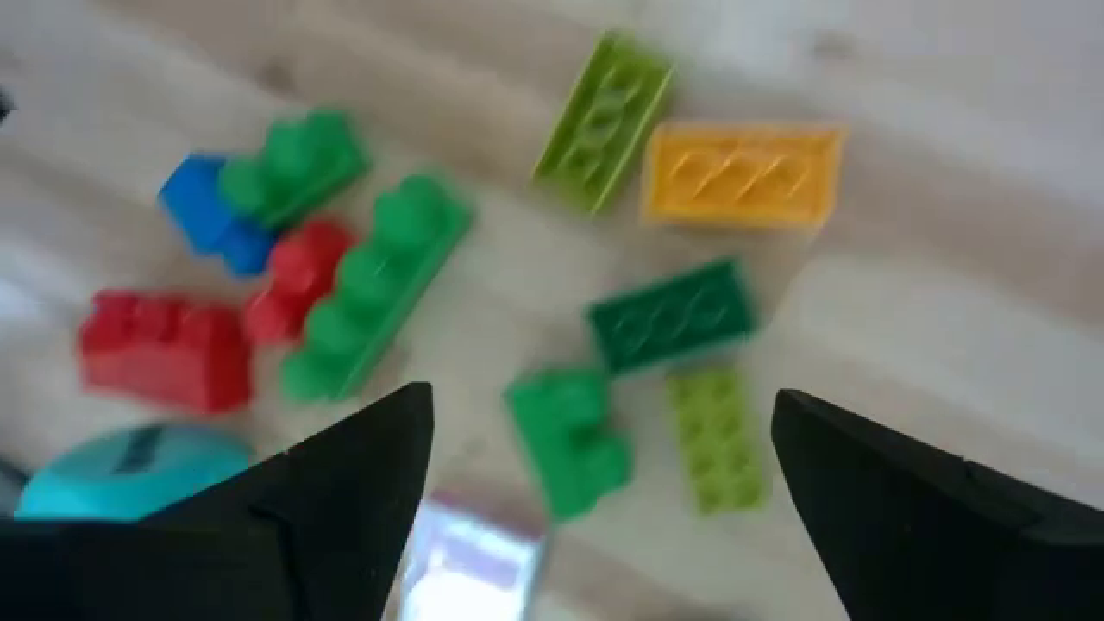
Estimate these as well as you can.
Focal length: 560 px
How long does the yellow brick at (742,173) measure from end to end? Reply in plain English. close to 6.7 cm
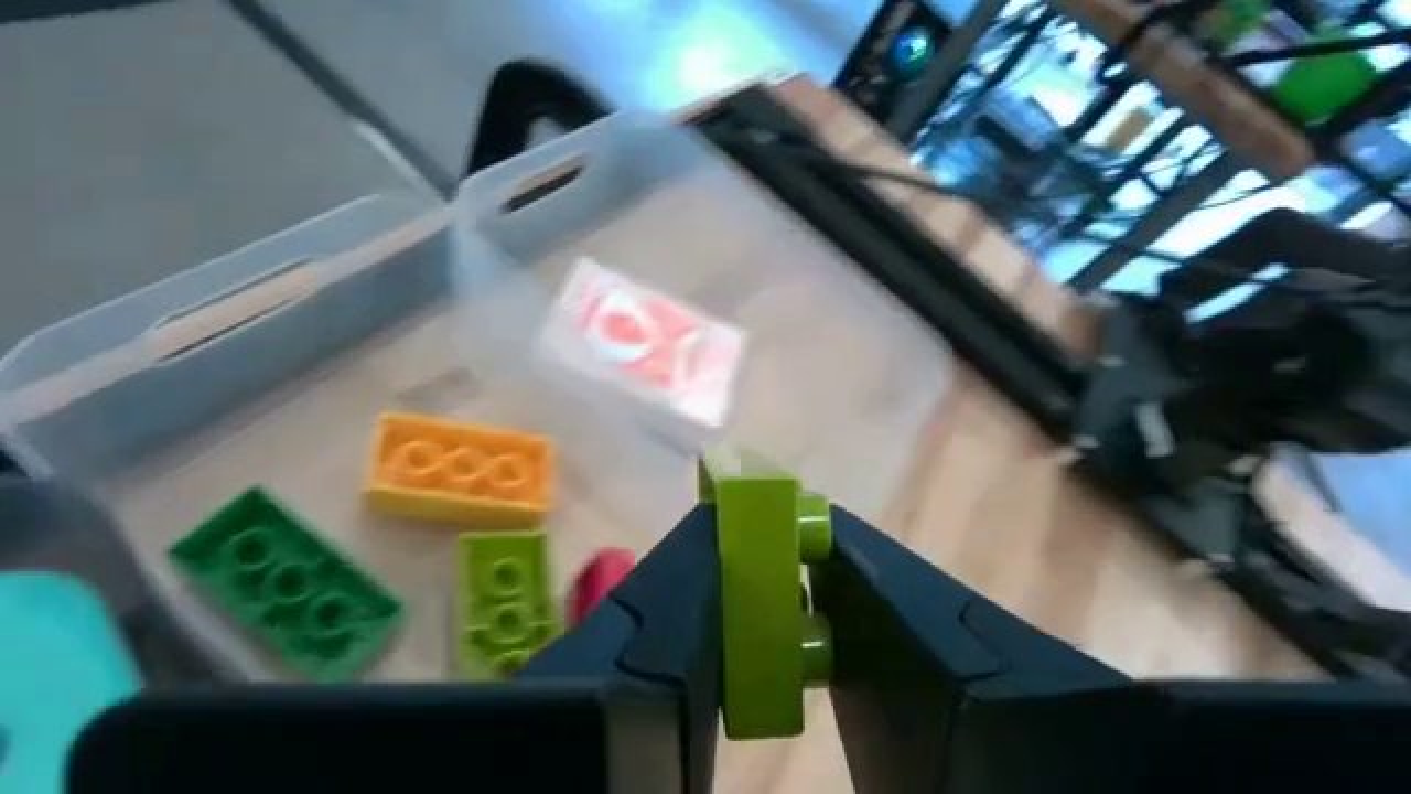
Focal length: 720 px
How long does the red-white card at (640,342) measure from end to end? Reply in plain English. close to 9.1 cm
